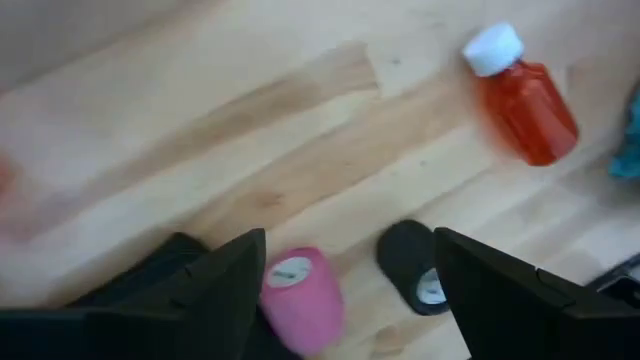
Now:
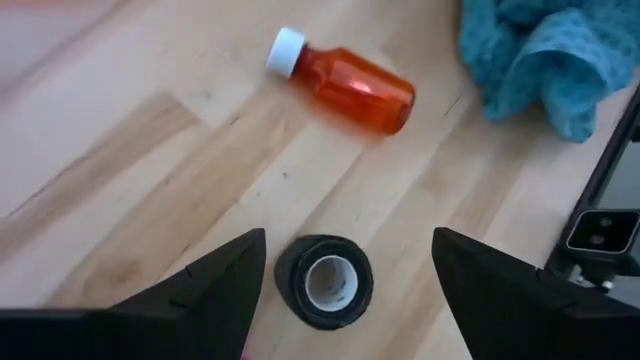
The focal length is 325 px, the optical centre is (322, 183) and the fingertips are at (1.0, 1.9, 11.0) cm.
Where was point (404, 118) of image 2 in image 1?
[556, 157]
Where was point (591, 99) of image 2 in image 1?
out of view
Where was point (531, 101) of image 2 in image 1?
out of view
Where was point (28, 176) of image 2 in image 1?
[216, 90]
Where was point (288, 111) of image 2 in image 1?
[454, 104]
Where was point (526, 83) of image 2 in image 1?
out of view
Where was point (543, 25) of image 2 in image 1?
out of view
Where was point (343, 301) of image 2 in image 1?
[436, 295]
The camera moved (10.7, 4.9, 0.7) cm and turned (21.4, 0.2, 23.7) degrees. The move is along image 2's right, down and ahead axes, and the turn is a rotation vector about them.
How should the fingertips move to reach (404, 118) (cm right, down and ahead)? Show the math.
In image 1: (556, 157)
Lens distortion: small
Corrected for the turn = (556, 157) rotated by (-21.4, -0.2, -23.7) degrees = (546, 185)
Disparity in x = 546 - 404 = 142 px
Pixels from centre = 546 - 322 = 224 px
Depth = (focal length · move right - pixels from centre · move ahead) / disparity = (325 · 10.7 - 224 · 0.7) / 142 = (3477.5 - 156.8) / 142 = 3320.7 / 142 = 23.4 cm
Right of the camera = (x - centre x) · depth / focal length = (404 - 322) · 23.4 / 325 = 5.9 cm
Down from the camera = (y - centre y) · depth / focal length = (118 - 183) · 23.4 / 325 = -4.7 cm
Offset = (right, down, depth) - fingertips = (5.9, -4.7, 23.4) - (1.0, 1.9, 11.0) = (4.9, -6.6, 12.4) cm
If I closed now, would that point be between the fingertips? no
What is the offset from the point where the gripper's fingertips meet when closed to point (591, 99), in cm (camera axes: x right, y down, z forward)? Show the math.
In image 1: out of view, so can't triangulate
Depth by eye ≈ 22.3 cm
Right of the camera ≈ 18.7 cm
Down from the camera ≈ -5.8 cm
Offset = (right, down, depth) - fingertips = (18.7, -5.8, 22.3) - (1.0, 1.9, 11.0) = (17.7, -7.7, 11.3) cm
If I closed now, would that point be between the fingertips? no
